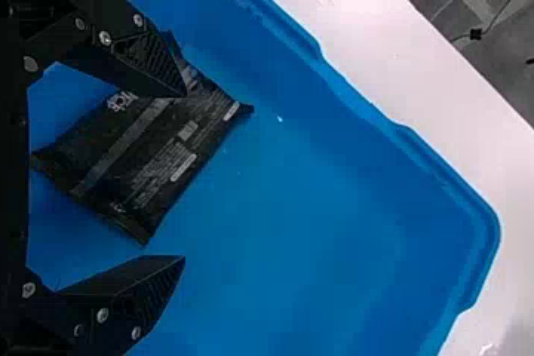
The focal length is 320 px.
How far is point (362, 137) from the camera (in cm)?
25.3
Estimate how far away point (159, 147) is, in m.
0.219
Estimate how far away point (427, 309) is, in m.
0.243
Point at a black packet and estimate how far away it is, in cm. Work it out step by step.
Position in the image: (123, 162)
Endpoints: (84, 205), (193, 68)
Apparent size = √((193 - 84)² + (205 - 68)²) = 175 px
Actual size ≈ 11.9 cm
Distance from the camera = focal length · actual size / apparent size = 320 · 11.9 / 175 = 21.8 cm
